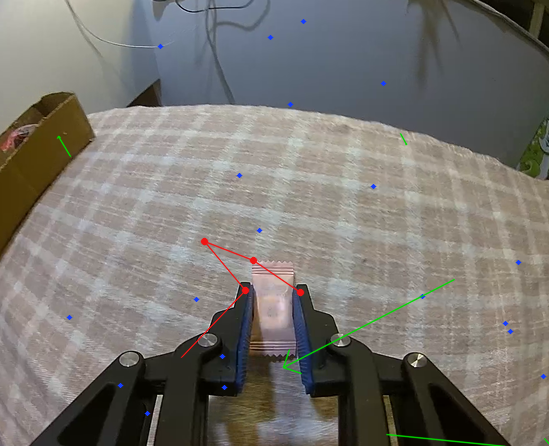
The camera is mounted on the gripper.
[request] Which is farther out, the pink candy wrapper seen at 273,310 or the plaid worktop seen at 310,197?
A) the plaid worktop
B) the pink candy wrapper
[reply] A
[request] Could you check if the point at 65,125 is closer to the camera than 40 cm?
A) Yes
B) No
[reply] A
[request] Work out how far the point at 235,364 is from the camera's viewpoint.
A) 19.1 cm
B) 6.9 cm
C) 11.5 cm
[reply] B
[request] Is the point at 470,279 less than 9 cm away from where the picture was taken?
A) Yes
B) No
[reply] B
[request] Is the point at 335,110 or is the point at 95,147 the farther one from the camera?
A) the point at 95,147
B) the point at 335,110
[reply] B
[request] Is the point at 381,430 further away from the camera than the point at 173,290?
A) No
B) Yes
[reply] A
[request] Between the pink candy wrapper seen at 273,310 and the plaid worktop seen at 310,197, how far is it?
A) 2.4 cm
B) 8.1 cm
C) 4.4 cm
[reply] B
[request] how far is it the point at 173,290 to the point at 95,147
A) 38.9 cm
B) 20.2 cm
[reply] B
